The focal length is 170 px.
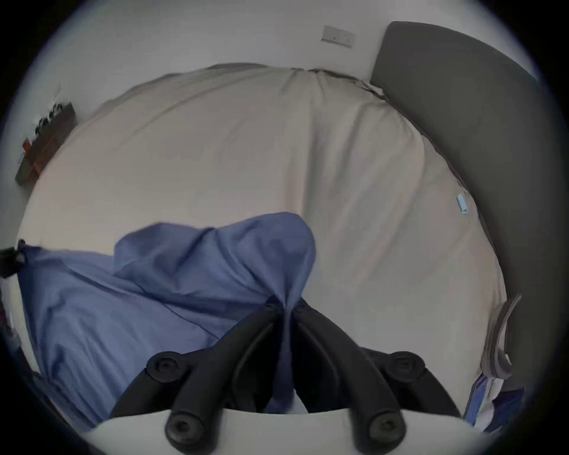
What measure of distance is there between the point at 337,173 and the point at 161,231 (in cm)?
23.3

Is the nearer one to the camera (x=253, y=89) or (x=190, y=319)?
(x=190, y=319)

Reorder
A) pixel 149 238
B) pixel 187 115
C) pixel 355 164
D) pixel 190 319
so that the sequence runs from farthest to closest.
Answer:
pixel 187 115 > pixel 355 164 > pixel 149 238 > pixel 190 319

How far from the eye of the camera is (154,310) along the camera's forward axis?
120 millimetres

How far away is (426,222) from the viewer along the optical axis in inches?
7.92

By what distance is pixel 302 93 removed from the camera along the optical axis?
0.387 m

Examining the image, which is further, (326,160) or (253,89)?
(253,89)

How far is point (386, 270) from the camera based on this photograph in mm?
161

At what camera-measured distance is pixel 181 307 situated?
0.412ft

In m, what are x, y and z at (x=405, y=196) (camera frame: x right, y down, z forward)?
(0.194, -0.051, 0.221)

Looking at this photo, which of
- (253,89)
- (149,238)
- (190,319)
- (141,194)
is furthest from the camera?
(253,89)

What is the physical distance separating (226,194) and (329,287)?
14.9cm

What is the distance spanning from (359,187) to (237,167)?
16.8 centimetres

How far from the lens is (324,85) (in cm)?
47.9

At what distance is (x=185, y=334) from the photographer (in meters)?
0.115

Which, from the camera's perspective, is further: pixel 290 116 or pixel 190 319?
pixel 290 116

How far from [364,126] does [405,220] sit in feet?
0.844

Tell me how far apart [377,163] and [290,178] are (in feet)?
0.553

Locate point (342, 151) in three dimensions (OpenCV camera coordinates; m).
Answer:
(0.097, -0.127, 0.251)

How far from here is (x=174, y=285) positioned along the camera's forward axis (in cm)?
12.8

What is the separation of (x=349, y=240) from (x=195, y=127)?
0.324 metres

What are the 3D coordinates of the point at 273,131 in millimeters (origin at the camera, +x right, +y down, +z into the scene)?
(-18, -163, 256)

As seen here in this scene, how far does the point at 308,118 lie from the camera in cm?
29.5
